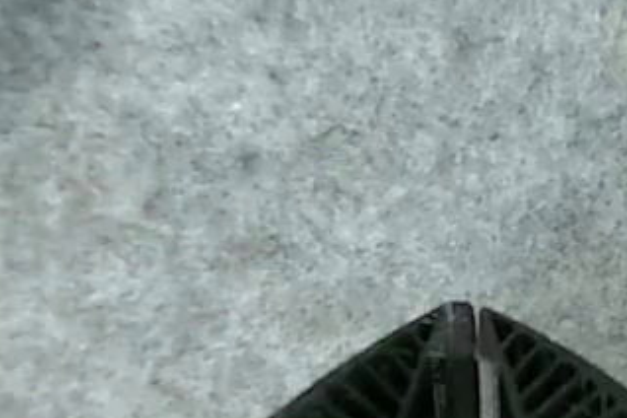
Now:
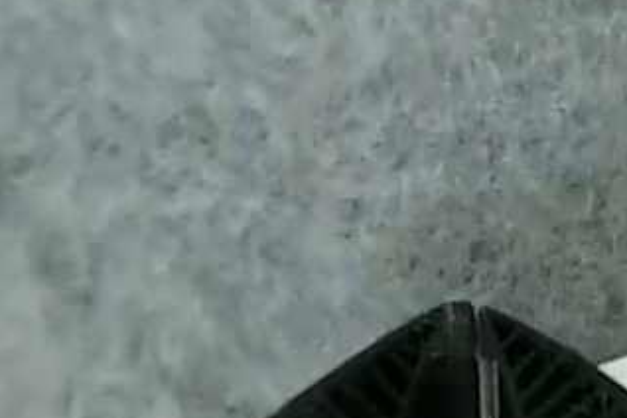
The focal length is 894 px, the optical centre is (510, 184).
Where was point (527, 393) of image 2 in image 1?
on the gripper
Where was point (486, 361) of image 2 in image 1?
on the gripper
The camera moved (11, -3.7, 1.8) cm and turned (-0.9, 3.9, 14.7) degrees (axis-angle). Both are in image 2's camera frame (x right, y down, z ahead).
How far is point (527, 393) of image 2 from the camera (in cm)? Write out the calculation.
Same point in image 1: it moves with the camera, so can't triangulate
Depth ~ 10.5 cm
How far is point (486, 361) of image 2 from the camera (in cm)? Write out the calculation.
Same point in image 1: it moves with the camera, so can't triangulate
Depth ~ 11.3 cm
